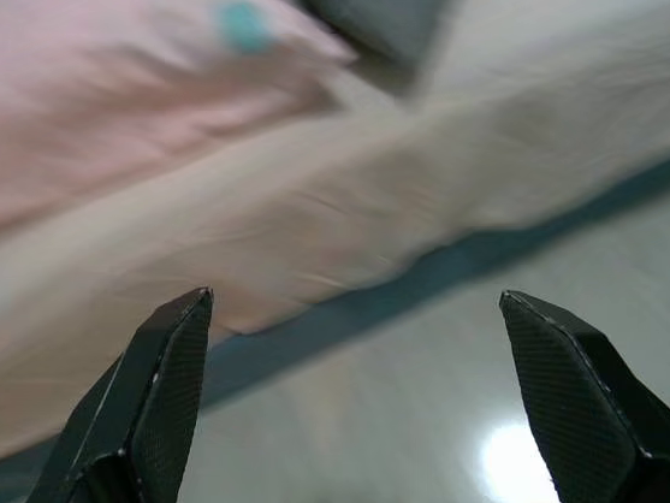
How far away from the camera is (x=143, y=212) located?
43.9cm

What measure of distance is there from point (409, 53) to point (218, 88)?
174mm

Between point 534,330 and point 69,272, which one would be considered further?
point 69,272

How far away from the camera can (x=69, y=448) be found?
65 millimetres

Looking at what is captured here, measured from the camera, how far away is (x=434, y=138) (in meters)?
0.49

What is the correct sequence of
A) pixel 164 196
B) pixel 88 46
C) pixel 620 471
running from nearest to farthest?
pixel 620 471, pixel 88 46, pixel 164 196

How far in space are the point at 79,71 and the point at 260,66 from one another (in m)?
0.15

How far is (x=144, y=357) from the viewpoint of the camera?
0.08 metres

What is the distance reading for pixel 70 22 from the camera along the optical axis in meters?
0.38

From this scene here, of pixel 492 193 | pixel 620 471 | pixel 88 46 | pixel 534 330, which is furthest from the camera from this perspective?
pixel 492 193

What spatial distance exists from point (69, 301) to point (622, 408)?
1.635 ft

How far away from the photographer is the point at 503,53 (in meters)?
0.47

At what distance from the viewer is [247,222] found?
48.0 cm

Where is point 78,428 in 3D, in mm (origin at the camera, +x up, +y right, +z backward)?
(-25, -36, -68)

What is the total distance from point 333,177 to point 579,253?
552 millimetres

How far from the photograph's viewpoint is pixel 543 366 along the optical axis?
9.6 cm

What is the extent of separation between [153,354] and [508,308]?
3.10 inches

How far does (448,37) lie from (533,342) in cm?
43.7

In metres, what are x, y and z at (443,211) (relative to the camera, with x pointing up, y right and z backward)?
(0.048, 0.130, -0.592)

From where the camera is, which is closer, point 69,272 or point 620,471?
point 620,471

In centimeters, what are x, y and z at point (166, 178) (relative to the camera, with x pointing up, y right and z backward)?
(6.6, -15.3, -43.8)

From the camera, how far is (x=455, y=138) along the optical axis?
50.4cm

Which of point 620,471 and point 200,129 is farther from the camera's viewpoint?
point 200,129
